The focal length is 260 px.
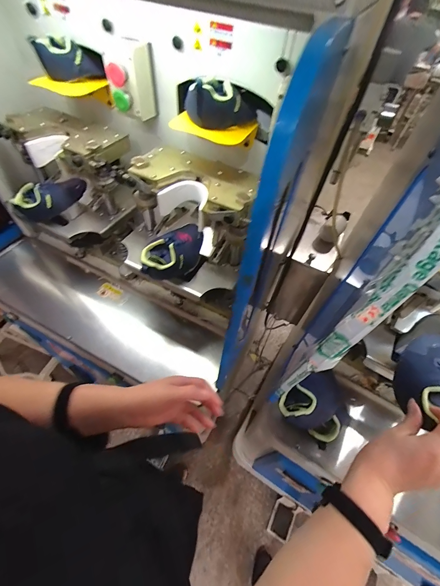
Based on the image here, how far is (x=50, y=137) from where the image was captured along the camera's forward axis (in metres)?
0.664

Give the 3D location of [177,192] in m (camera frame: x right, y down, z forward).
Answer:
(-0.094, -0.221, 0.577)

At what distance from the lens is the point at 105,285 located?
0.801 m

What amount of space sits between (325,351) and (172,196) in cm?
45.3

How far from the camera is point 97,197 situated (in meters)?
0.724

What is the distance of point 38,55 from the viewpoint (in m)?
0.608

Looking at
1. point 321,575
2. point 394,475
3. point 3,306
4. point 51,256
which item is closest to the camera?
point 321,575

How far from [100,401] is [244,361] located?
1.181 m

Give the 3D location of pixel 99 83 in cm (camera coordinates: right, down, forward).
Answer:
(-27.7, -48.1, 60.1)

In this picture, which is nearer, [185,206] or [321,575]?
[321,575]

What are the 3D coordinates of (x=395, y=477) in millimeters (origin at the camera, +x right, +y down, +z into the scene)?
(220, 230, 327)

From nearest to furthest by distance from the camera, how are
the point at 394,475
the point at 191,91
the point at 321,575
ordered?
the point at 321,575 < the point at 394,475 < the point at 191,91

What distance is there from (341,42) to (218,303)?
604 mm

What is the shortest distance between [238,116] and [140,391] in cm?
51.5

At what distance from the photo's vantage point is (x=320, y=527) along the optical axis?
12.59 inches

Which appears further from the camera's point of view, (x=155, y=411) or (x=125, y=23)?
(x=125, y=23)

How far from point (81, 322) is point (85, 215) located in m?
0.649

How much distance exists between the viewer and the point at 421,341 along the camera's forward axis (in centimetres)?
45.1

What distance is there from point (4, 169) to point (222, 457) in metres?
1.398

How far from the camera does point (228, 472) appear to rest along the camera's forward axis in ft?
3.964

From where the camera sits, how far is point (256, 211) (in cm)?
22.7

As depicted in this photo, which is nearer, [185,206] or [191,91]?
[191,91]

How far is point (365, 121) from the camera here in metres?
0.512
